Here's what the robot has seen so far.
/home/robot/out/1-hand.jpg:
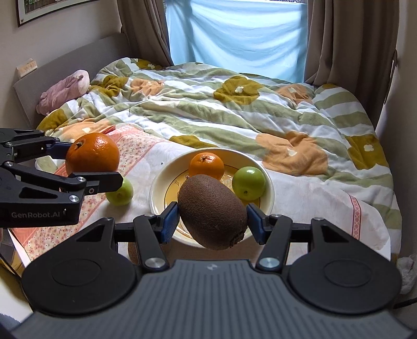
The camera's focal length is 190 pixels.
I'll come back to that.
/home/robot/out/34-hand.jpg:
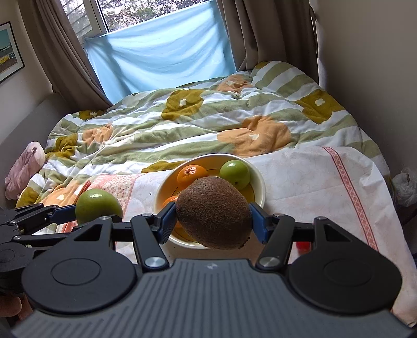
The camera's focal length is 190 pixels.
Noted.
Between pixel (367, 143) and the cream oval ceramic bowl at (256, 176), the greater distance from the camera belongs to pixel (367, 143).
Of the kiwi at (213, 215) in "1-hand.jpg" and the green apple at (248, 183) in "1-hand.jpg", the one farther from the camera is the green apple.
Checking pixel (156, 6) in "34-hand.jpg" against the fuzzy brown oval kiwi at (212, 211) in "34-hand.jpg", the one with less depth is the fuzzy brown oval kiwi at (212, 211) in "34-hand.jpg".
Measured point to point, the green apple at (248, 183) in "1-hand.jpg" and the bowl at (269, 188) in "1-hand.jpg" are 3.8cm apart.
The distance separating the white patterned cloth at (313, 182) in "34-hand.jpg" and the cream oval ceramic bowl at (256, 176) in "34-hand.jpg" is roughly 11.3cm.
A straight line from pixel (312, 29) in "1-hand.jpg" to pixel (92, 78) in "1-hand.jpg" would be 155.5cm long.
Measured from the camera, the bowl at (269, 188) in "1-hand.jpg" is 30.5cm away.
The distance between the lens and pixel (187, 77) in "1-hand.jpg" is 123.6cm.
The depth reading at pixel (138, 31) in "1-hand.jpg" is 134.2cm.
